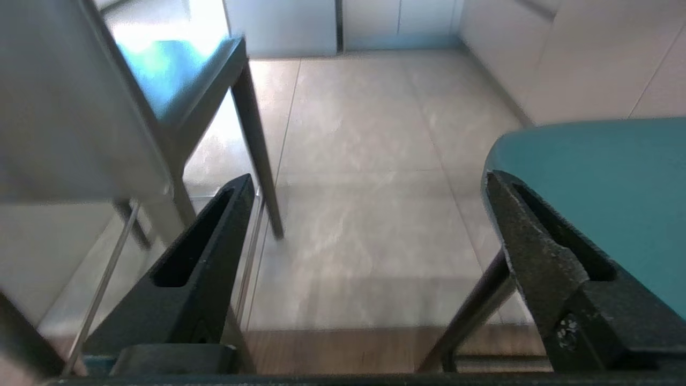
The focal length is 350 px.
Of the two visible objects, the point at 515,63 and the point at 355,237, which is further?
the point at 515,63

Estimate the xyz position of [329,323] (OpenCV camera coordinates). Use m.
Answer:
(-0.036, 0.309, 0.826)

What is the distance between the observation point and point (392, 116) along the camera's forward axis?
156.1cm

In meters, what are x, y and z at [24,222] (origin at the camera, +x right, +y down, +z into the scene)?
(-0.755, 0.065, 0.801)

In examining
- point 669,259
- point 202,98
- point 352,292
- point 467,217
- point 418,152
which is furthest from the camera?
point 418,152

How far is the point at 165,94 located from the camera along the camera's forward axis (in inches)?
17.52

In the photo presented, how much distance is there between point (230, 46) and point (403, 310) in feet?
2.273

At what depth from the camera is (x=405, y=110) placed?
5.252 feet

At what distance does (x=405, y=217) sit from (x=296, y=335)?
0.489 meters

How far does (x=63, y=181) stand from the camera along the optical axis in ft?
1.116

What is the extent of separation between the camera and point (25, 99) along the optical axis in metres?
0.281

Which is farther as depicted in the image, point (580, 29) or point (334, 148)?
point (334, 148)

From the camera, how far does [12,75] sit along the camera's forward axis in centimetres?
26.7

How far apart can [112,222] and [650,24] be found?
1561 mm

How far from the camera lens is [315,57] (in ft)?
6.883

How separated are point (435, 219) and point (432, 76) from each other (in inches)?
42.56

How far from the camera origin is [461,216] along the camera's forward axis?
1.081 metres
